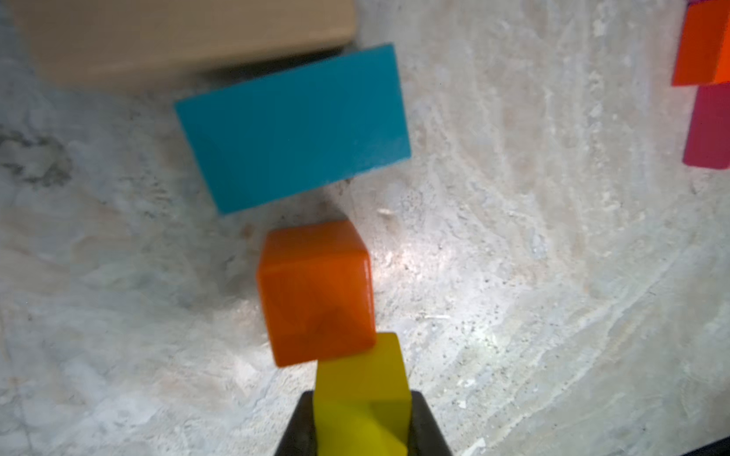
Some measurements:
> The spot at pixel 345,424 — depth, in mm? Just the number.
68
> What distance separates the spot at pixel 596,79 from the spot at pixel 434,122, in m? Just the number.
0.062
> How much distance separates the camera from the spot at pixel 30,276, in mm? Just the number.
88
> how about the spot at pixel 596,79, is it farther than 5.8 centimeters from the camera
Yes
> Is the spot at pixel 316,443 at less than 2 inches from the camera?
No
